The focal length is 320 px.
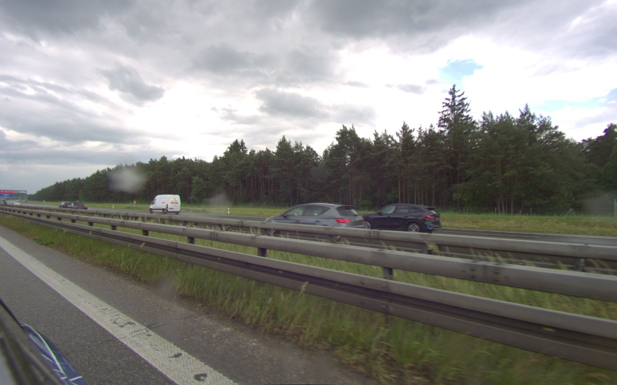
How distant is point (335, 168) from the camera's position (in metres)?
56.9

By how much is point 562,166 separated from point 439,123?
796 inches

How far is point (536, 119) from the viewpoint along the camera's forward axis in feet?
144

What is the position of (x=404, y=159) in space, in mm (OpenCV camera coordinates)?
(17300, -5263, 54832)

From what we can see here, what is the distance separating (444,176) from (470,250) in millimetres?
48621

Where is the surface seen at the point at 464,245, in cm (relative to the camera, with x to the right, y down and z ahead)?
(244, 81, 488)

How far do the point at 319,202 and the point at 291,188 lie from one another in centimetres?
793

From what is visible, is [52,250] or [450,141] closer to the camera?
[52,250]

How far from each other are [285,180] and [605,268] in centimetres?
6128

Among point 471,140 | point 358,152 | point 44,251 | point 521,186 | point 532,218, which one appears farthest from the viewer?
point 358,152

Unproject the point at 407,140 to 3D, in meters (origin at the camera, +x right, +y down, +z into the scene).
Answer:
(15.92, -7.69, 49.33)

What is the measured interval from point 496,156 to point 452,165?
1527cm

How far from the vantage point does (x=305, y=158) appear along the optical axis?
218ft

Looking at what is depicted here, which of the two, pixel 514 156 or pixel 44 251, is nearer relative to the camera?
pixel 44 251

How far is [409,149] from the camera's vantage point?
50.6 m

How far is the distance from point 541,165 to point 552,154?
2637 millimetres

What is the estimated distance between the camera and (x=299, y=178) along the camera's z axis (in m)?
69.1

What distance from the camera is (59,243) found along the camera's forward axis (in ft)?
31.8

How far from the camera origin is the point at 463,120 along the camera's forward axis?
184 ft

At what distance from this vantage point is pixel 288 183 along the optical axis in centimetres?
7168

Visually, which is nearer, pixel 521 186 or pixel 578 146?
pixel 521 186

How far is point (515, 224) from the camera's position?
449 cm

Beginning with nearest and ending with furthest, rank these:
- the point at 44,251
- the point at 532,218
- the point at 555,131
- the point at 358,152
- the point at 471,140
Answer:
1. the point at 44,251
2. the point at 532,218
3. the point at 555,131
4. the point at 471,140
5. the point at 358,152
